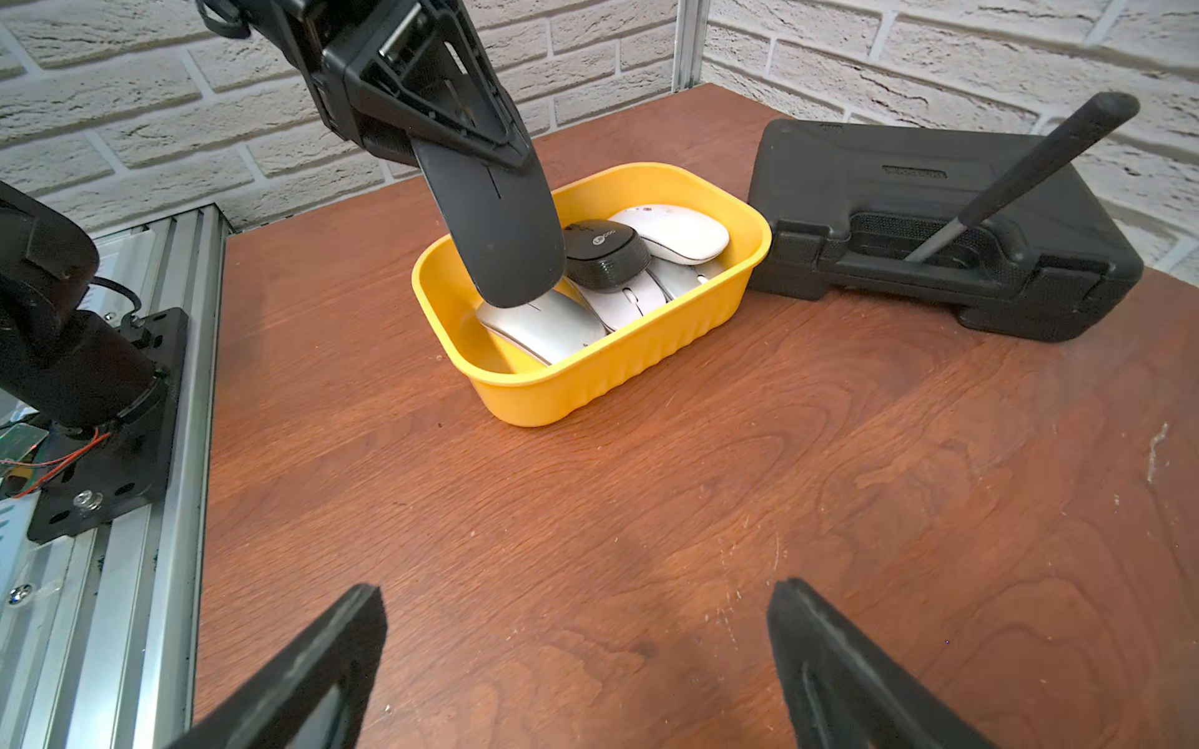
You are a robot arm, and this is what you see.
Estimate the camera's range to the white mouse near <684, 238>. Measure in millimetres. 328 mm.
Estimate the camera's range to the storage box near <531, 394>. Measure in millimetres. 252 mm.
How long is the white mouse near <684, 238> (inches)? 3.9 in.
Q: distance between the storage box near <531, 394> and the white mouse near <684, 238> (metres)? 0.174 m.
